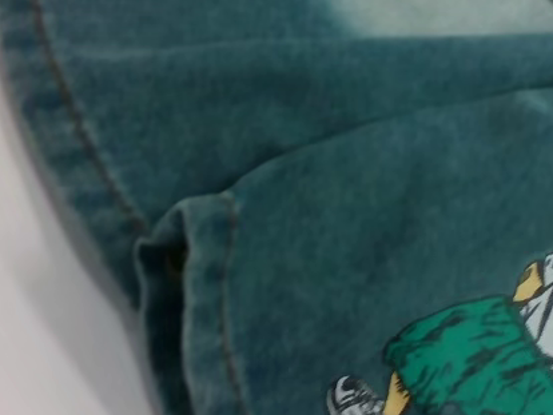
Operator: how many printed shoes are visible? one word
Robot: One
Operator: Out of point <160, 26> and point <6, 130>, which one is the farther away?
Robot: Point <160, 26>.
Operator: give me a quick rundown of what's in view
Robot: Folded blue-green denim with visible hem stitching fills most of the frame. A cartoon figure in green shorts is printed at the lower right, cut off by the edge of the photo. A plain pale surface shows along the left side.
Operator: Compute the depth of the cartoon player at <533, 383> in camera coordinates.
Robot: 0.252 m.
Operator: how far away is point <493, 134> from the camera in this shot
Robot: 0.271 m.
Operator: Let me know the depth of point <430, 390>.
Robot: 0.235 m.
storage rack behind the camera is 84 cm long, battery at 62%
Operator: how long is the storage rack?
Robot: The storage rack is 84 cm long.
